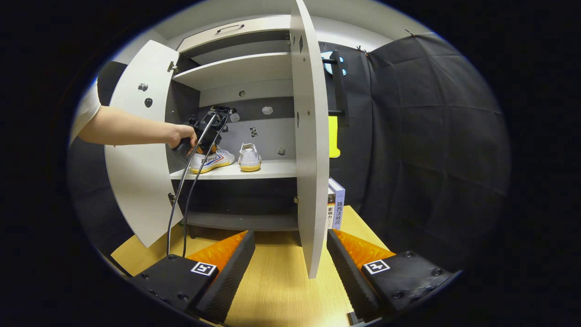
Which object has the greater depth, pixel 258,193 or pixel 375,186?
pixel 375,186
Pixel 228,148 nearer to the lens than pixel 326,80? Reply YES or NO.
YES
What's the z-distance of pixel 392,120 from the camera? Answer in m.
0.765 meters
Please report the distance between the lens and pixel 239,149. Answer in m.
0.678 meters
